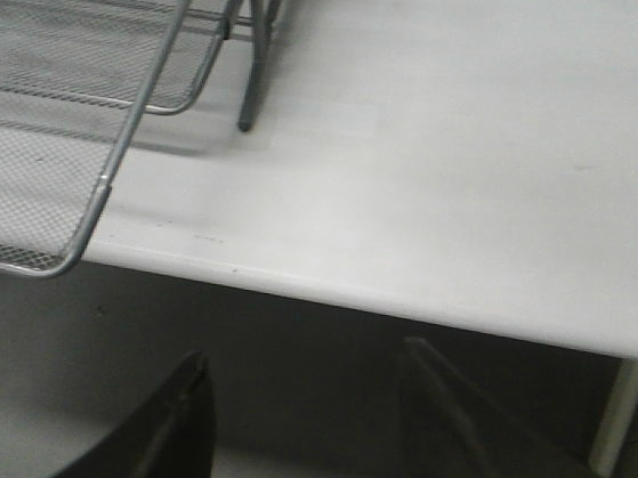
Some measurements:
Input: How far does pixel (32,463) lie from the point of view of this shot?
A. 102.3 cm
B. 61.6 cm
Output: A.
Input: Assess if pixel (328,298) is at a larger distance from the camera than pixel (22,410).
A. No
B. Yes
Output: A.
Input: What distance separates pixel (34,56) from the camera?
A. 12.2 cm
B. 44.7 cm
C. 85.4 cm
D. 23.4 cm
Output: B.
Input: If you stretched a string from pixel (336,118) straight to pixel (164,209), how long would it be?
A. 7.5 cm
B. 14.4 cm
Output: B.
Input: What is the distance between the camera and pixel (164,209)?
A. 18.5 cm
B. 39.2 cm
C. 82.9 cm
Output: B.
